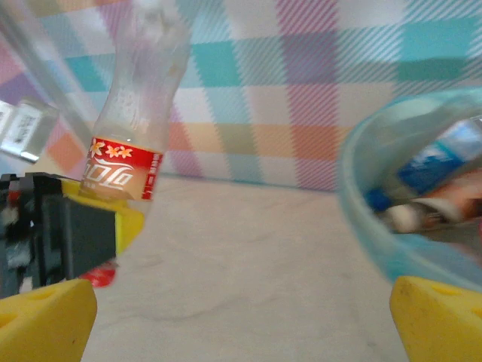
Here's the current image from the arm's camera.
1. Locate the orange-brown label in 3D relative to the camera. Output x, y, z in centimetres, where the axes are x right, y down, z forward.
(-9.3, -1.0, 23.7)
